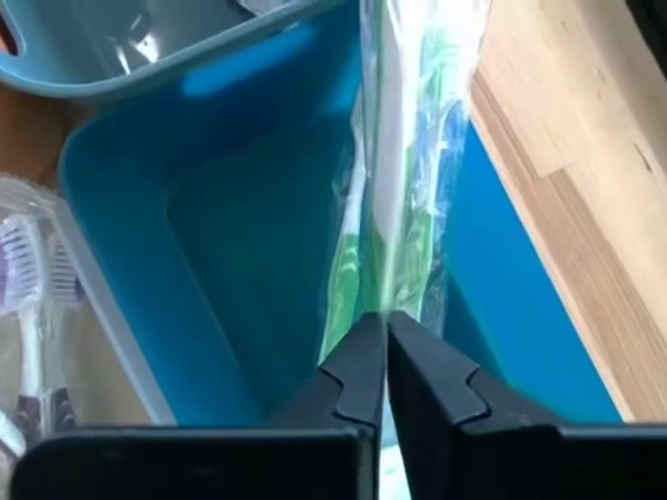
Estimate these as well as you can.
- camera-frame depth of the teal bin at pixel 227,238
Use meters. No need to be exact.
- 0.20 meters or so.
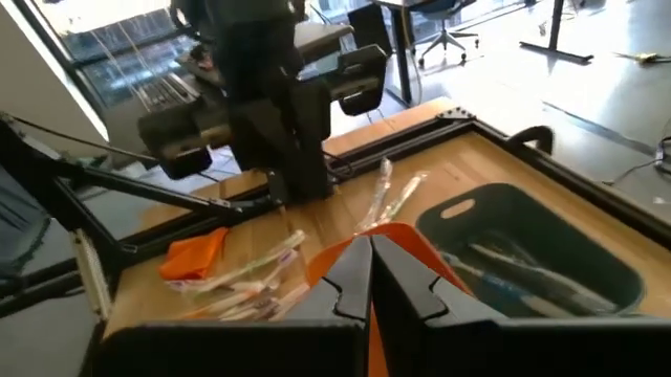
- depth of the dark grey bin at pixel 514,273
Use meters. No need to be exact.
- 0.40 meters or so.
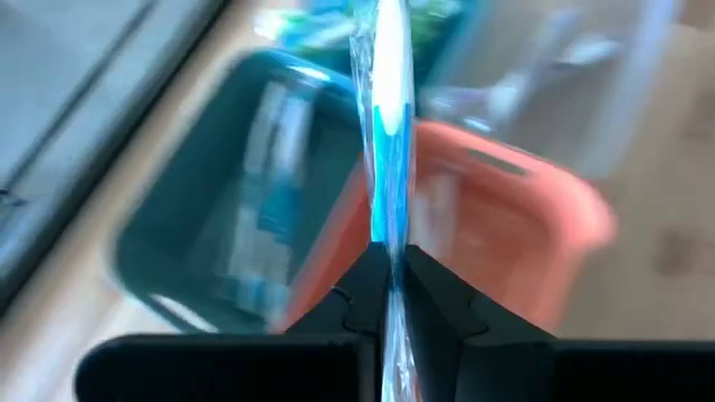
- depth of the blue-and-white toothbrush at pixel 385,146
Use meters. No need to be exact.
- 0.11 meters or so.
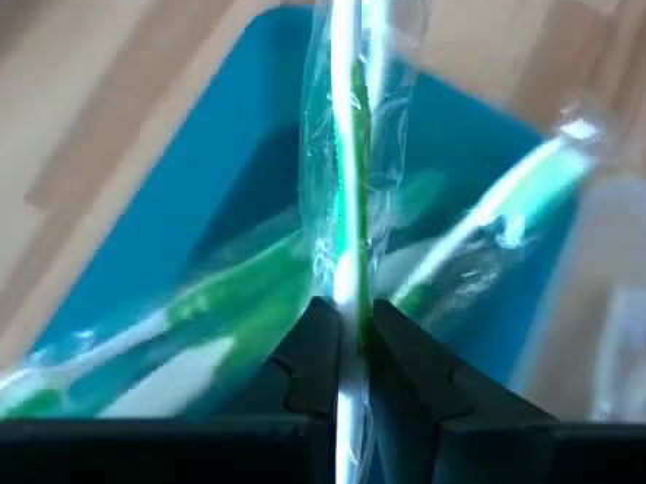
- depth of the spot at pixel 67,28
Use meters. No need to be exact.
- 0.21 meters or so.
